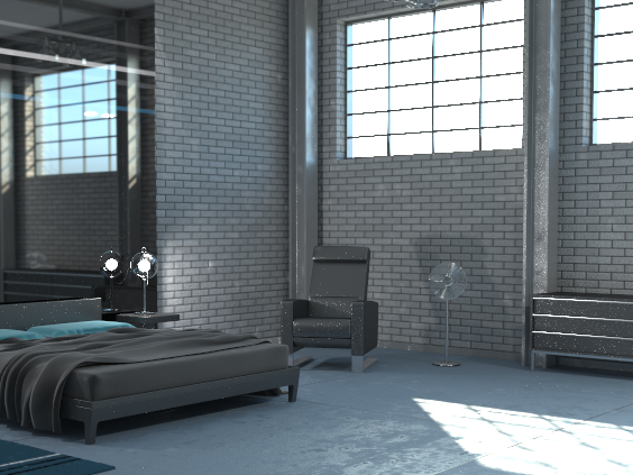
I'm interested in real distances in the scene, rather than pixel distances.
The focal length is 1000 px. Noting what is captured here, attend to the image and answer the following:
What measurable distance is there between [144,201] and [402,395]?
317cm

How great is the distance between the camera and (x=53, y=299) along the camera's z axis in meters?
8.39

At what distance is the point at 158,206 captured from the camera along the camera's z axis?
9524 millimetres

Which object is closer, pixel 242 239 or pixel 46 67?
pixel 46 67

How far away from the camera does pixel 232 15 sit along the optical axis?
10.3m

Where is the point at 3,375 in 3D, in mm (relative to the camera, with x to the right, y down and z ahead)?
(-1978, 873, 6204)

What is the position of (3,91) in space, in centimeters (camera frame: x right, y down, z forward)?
(-252, -118, 801)

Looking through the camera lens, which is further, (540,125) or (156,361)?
(540,125)

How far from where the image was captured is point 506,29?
9.79 m

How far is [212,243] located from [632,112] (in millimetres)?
4175

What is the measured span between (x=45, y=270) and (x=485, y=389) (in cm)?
377

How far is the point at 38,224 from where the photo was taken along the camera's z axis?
27.1 feet

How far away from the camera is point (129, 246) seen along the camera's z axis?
29.7 feet

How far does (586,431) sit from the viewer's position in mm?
6252

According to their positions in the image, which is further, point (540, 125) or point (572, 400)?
point (540, 125)

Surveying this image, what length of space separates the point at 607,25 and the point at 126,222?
470 cm

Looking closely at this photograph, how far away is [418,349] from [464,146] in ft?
6.92

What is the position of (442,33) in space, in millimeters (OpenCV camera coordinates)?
(1276, -2065, 10247)

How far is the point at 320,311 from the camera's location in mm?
9333

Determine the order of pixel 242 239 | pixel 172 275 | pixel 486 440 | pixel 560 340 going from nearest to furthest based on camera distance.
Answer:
pixel 486 440, pixel 560 340, pixel 172 275, pixel 242 239

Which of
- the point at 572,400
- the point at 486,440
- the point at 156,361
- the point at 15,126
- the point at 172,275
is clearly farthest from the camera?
the point at 172,275

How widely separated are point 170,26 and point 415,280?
351 cm

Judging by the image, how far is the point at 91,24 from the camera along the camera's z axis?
8708 mm
